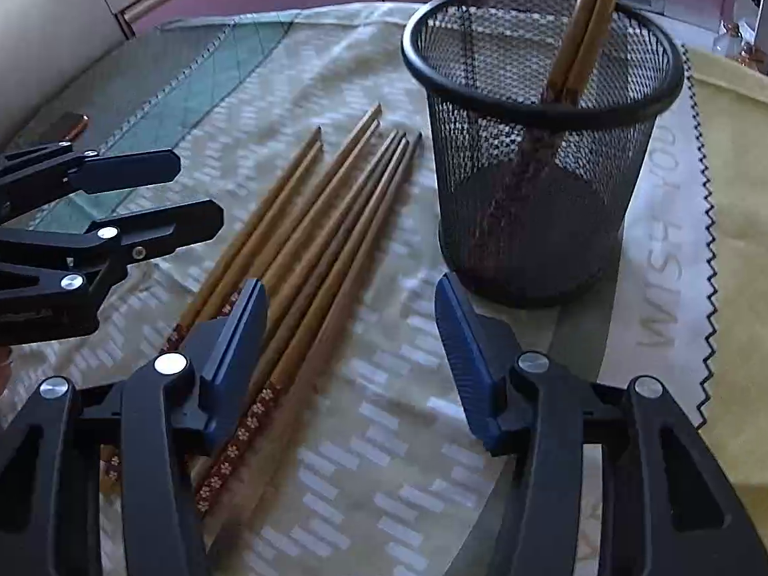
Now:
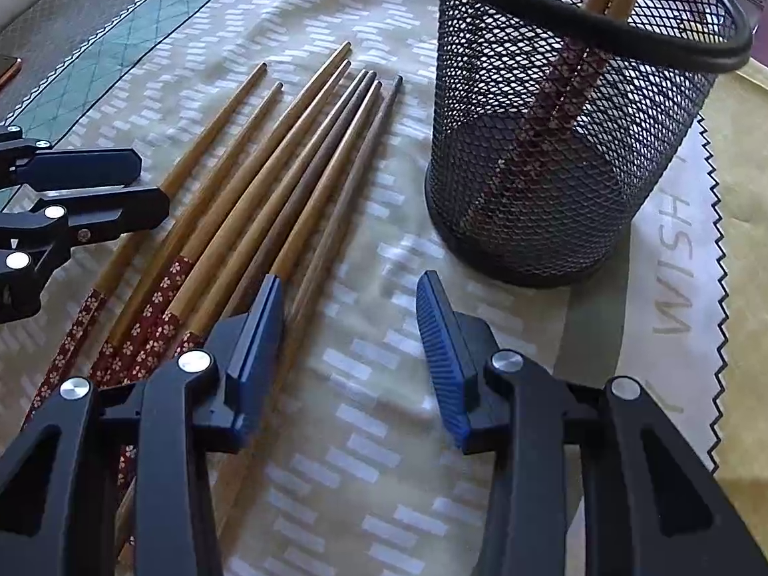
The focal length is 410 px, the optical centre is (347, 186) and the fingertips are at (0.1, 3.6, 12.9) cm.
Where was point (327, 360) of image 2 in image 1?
[353, 368]
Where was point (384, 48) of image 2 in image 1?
[409, 107]
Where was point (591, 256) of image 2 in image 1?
[577, 281]
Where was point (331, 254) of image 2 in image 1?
[358, 283]
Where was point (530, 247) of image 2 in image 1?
[522, 274]
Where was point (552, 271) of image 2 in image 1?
[541, 294]
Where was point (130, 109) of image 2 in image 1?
[193, 167]
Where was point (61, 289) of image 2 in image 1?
[137, 316]
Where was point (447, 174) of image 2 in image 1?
[450, 220]
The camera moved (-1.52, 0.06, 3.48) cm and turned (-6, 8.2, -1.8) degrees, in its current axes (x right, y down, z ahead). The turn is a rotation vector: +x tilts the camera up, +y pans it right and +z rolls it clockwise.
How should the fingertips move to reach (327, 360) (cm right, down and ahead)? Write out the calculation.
In image 1: (353, 368)
Lens distortion: too large to triangulate
Estimated depth ≈ 12.0 cm
Right of the camera ≈ -0.6 cm
Down from the camera ≈ 5.4 cm
From the fingertips = (right, down, depth) - fingertips = (-0.6, 5.4, 12.0) - (0.1, 3.6, 12.9) = (-0.7, 1.8, -0.9) cm
Between the fingers? maybe
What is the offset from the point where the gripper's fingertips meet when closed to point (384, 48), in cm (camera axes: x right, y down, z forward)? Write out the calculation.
In image 1: (409, 107)
Lens distortion: small
With the camera's turn undone = (409, 107) rotated by (6, -8.2, 1.8) degrees = (354, 64)
Parallax in x = 354 - 384 = -30 px
Pixels from centre = 354 - 347 = 7 px
Depth = (focal length × move right - pixels from centre × move ahead) / parallax = (410 × (-1.52) - 7 × 3.48) / (-30) = (-623.2 - 24.36) / (-30) = -647.56 / (-30) = 21.6 cm
Right of the camera ≈ 2.0 cm
Down from the camera ≈ -7.6 cm
From the fingertips = (right, down, depth) - fingertips = (2.0, -7.6, 21.6) - (0.1, 3.6, 12.9) = (1.9, -11.2, 8.7) cm
Between the fingers? no
